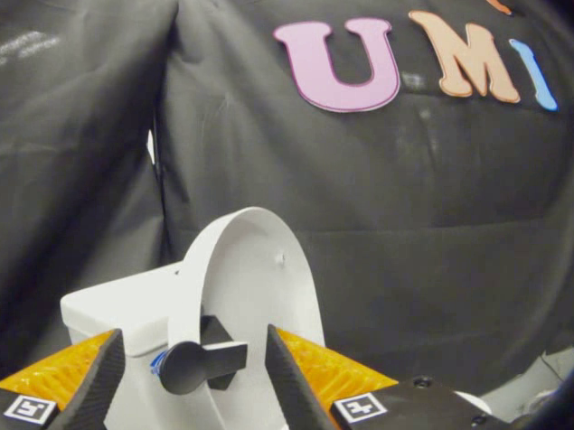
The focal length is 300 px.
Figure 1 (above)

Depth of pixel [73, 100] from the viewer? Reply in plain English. It's 0.376 m away.
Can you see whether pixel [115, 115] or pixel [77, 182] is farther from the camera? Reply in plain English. It would be pixel [115, 115].
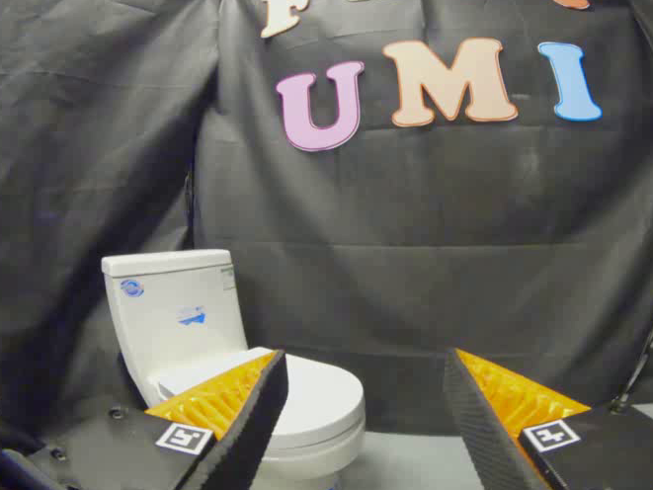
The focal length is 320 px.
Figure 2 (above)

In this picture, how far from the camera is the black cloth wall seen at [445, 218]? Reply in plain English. 0.786 m.
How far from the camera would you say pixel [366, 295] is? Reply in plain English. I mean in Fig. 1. It's roughly 0.682 m from the lens.
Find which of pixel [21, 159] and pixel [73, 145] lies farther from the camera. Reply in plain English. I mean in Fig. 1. That would be pixel [73, 145].
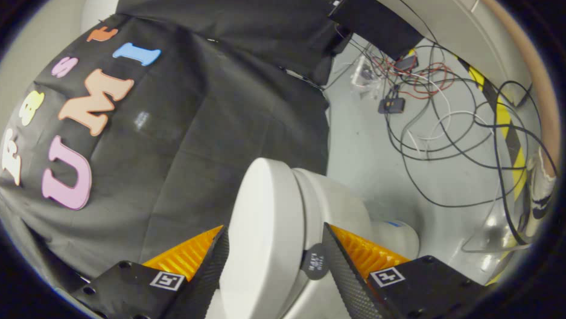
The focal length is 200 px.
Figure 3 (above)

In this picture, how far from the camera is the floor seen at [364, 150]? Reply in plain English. Its depth is about 0.695 m.
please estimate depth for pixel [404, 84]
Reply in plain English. About 0.518 m from the camera.
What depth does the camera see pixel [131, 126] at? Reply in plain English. Depth: 0.606 m.
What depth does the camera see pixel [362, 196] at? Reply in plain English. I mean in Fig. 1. That's 0.671 m.
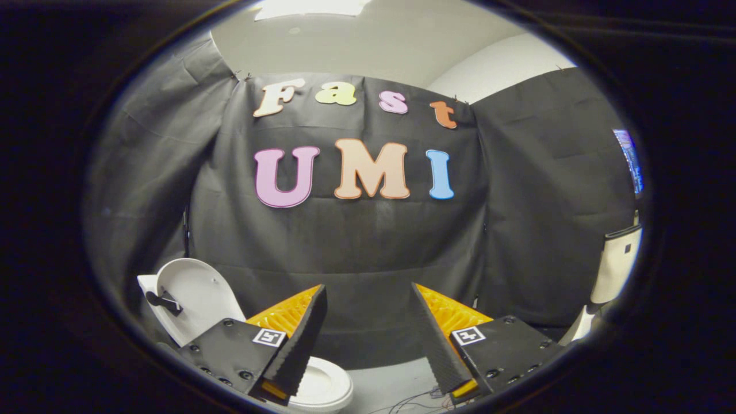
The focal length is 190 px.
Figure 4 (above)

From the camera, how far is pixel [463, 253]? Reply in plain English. That's 0.886 m.
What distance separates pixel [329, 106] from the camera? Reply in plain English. Roughly 0.757 m from the viewpoint.
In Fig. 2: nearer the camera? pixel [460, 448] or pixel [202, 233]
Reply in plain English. Pixel [460, 448], I think.
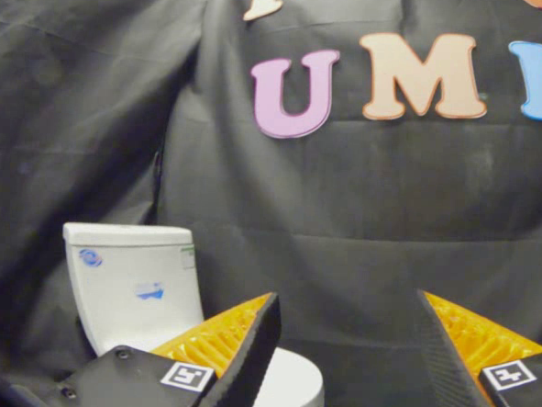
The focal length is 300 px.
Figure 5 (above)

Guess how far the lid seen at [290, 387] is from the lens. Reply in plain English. The lid seen at [290, 387] sits about 0.441 m away.
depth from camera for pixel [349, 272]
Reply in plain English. Somewhere near 0.763 m.
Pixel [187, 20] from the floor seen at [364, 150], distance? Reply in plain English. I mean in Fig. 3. Straight line: 1.285 m.
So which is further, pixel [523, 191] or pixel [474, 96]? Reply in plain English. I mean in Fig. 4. Pixel [474, 96], I'd say.
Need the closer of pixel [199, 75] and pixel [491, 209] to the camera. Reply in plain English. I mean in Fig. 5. Pixel [491, 209] is closer to the camera.
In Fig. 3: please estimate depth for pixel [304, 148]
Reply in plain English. Roughly 0.946 m.
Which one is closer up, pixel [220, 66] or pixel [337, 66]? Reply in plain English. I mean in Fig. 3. pixel [220, 66]
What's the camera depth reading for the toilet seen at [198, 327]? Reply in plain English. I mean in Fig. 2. The camera is 0.779 m from the toilet seen at [198, 327].
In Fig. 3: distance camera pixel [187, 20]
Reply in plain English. 0.806 m, roughly.
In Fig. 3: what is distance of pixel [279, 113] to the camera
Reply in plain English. I'd estimate 0.958 m.
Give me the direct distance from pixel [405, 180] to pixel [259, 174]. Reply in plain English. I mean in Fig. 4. Around 0.647 m, point to point.
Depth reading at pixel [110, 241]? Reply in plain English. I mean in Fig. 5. Its depth is about 0.626 m.
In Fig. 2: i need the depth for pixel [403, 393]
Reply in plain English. Close to 0.872 m.
